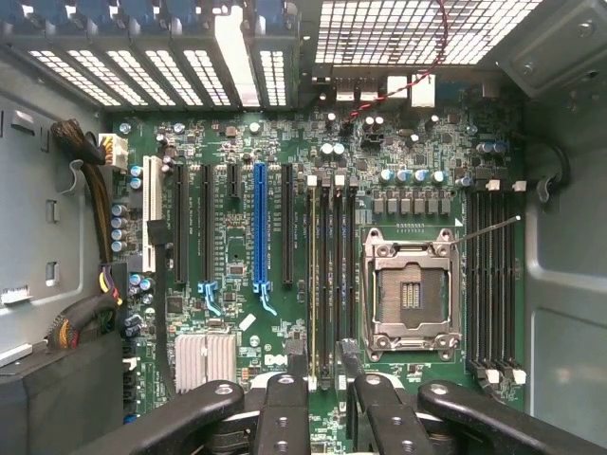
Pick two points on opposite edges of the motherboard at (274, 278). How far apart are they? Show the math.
Physical span ≈ 30.9 cm
Edges: (129, 290), (522, 259)
Span in pixels = √((522 - 129)² + (290 - 259)²) = 394 px
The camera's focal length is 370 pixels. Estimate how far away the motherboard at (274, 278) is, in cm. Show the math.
Depth = focal length · physical span / span in pixels = 370 · 30.9 / 394 = 29.0 cm
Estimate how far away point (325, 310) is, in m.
0.29
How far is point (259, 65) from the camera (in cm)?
21.5
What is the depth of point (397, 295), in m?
0.29
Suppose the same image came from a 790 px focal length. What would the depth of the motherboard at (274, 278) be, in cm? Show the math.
Depth = focal length · physical span / span in pixels = 790 · 30.9 / 394 = 62.0 cm
